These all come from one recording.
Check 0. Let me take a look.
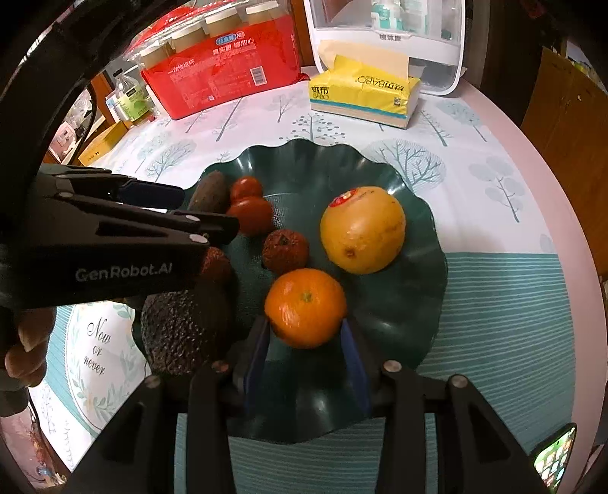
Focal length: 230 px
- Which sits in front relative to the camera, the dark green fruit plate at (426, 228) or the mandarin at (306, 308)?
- The mandarin.
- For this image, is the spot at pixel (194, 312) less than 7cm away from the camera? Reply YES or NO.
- NO.
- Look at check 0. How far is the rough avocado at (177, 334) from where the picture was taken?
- Approx. 10.6cm.
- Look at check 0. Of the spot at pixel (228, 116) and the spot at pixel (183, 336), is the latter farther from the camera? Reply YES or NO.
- NO.
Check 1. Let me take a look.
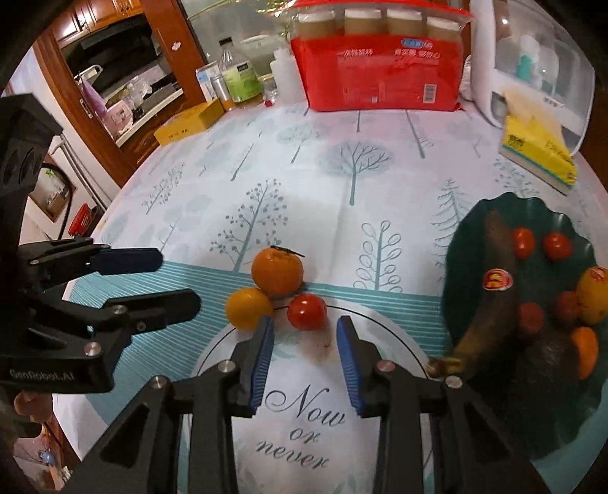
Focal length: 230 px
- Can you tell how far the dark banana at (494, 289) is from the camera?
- Approx. 11.5cm.
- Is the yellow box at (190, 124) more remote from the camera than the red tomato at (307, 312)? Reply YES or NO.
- YES.
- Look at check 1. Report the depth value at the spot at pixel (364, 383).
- Approx. 7.2cm.
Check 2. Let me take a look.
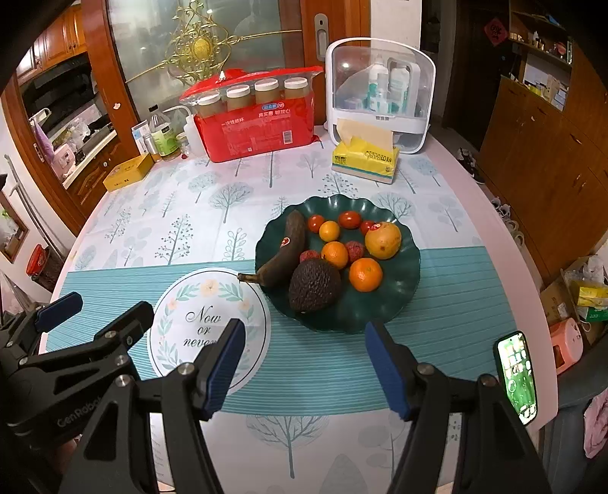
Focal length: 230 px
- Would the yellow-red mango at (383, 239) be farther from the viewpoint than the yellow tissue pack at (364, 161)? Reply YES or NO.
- NO.
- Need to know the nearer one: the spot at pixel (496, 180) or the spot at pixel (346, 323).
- The spot at pixel (346, 323).
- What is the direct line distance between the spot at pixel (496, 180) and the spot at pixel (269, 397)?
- Approx. 220.2cm.
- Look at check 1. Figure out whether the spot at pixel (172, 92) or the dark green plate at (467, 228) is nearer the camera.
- The dark green plate at (467, 228).
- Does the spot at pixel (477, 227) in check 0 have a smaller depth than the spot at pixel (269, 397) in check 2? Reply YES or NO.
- YES.
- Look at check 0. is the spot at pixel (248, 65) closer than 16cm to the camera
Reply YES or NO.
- NO.
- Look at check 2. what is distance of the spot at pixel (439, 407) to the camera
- Approx. 5.3cm.
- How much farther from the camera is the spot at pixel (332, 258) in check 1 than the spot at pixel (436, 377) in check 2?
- 12.8cm.
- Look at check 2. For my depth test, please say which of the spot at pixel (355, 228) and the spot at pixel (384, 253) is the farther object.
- The spot at pixel (355, 228).
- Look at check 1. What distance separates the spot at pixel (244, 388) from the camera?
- Approx. 7.0cm.
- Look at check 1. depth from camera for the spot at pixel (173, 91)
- Approx. 113.1cm.
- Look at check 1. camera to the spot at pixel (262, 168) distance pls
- Approx. 28.8cm.
